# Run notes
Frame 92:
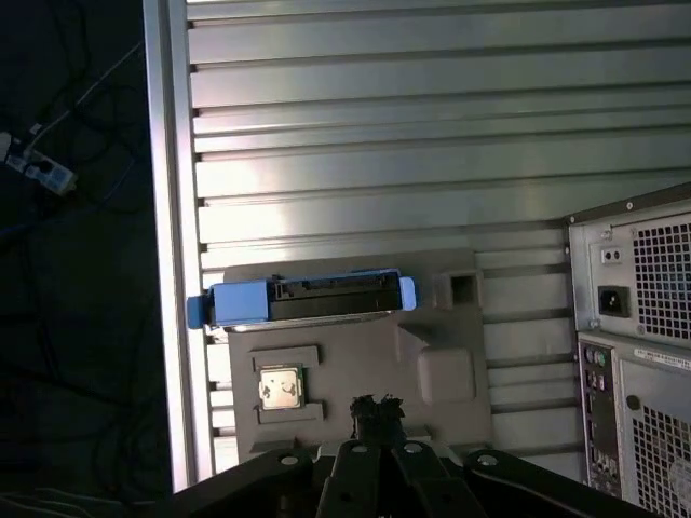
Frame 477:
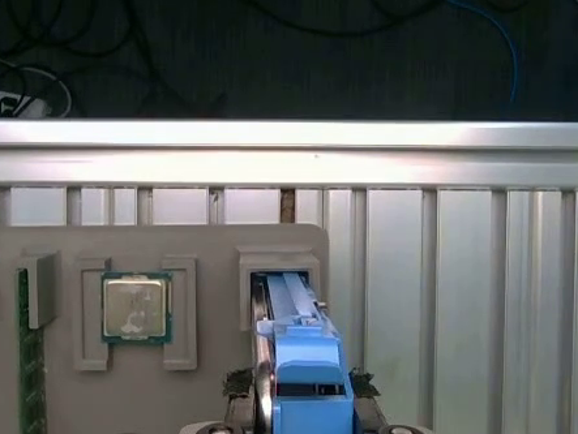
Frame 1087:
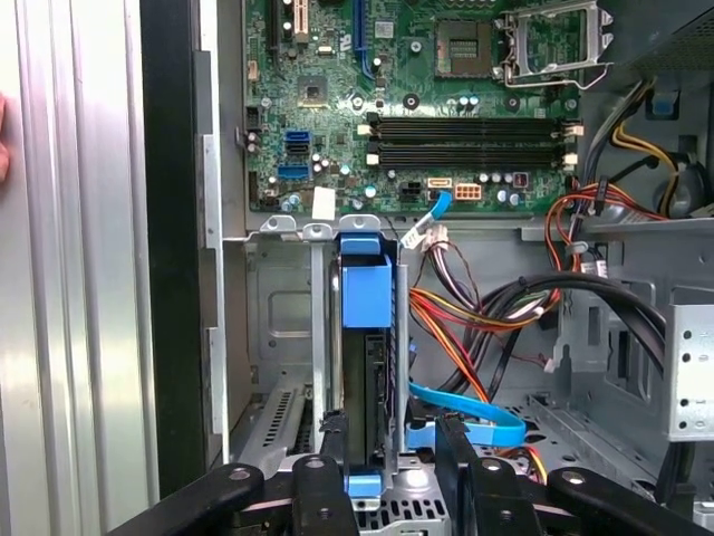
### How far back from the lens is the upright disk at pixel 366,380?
~196 mm

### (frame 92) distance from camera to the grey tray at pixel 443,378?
~225 mm

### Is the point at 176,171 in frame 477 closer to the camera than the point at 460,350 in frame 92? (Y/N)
N

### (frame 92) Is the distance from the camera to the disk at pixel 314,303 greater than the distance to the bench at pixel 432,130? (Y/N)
N

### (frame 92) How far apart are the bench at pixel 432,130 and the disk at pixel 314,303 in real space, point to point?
~231 mm

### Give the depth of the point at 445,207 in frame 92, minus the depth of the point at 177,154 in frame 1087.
207 mm

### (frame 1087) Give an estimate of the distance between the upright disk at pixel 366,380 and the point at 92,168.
~278 mm

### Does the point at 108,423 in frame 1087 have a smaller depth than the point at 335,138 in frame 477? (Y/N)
N

